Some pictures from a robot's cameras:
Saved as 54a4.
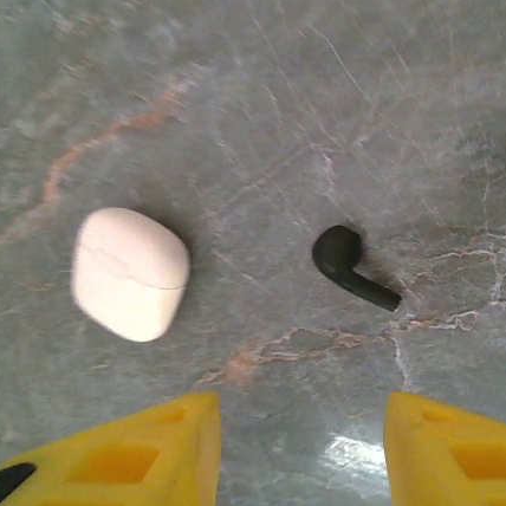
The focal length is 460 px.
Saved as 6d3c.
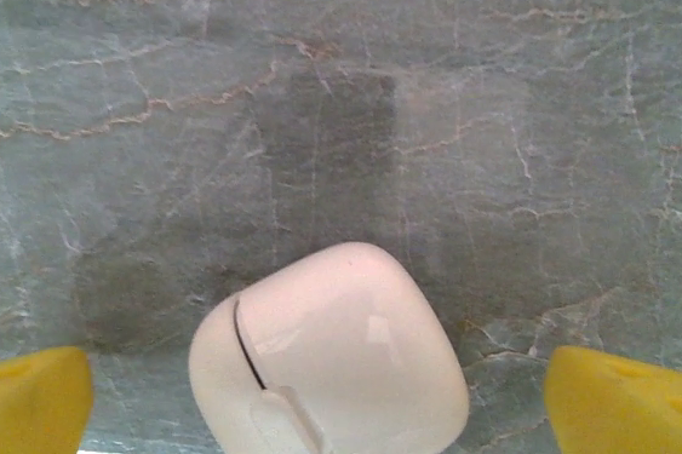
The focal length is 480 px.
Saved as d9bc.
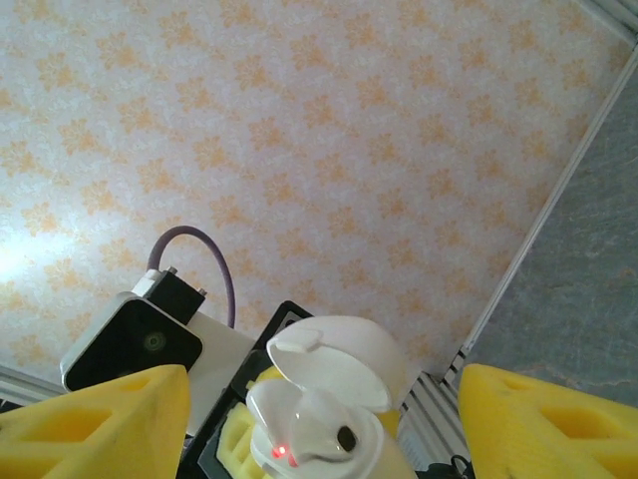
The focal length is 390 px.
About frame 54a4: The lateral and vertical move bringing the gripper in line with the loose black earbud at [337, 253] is 1.1 cm right and 0.7 cm up.
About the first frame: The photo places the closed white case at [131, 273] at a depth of 16.3 cm.
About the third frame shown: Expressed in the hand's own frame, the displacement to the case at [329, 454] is 0.1 cm right, 1.4 cm down and 0.9 cm back.
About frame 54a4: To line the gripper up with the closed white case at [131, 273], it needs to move 6.0 cm left.
